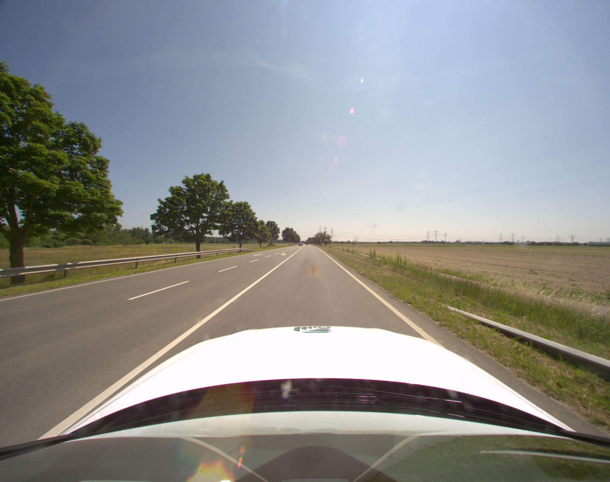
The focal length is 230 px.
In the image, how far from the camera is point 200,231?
23.3 metres

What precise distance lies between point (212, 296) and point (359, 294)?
417 cm

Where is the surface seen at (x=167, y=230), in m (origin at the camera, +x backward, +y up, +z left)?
(-25.16, 1.00, 15.60)

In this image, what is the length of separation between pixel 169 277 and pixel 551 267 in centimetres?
3443

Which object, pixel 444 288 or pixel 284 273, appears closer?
pixel 444 288

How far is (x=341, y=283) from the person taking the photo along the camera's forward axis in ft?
27.1

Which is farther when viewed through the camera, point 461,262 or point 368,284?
point 461,262

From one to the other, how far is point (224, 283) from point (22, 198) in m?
11.7

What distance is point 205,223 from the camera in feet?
88.0

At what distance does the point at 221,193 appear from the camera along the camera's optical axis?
2563 cm

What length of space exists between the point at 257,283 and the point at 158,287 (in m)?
3.43

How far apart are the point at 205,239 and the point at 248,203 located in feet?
59.1

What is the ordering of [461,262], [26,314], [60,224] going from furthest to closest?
[461,262], [60,224], [26,314]

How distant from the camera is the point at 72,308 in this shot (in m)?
5.48

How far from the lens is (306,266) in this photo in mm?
14485

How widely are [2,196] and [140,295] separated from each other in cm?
874

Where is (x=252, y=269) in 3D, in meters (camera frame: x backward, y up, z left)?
(-12.90, -1.67, 3.23)

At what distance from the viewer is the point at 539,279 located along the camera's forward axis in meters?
15.8

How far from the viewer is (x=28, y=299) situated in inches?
260

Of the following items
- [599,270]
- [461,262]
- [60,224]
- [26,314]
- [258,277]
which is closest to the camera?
[26,314]

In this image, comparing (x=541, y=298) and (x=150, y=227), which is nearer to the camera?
(x=541, y=298)

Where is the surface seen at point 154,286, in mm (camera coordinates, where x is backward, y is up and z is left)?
(-8356, -1688, 5647)

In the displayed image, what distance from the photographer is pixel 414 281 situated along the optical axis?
8294 mm
